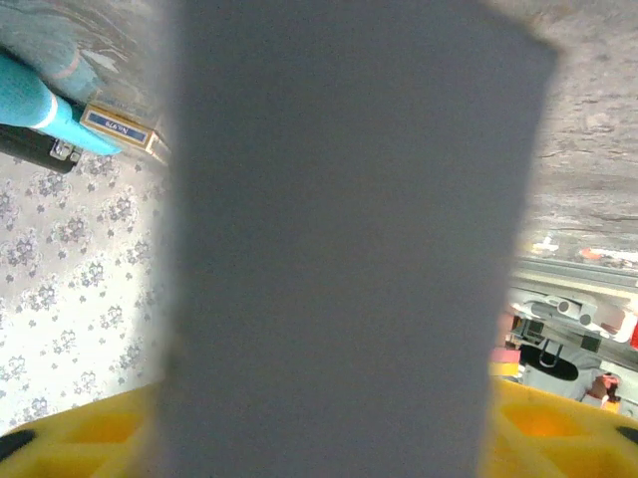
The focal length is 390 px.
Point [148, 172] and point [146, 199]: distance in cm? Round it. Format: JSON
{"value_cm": 5}
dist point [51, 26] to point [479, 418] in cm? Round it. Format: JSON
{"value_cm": 23}
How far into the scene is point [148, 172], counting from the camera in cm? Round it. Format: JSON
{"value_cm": 73}
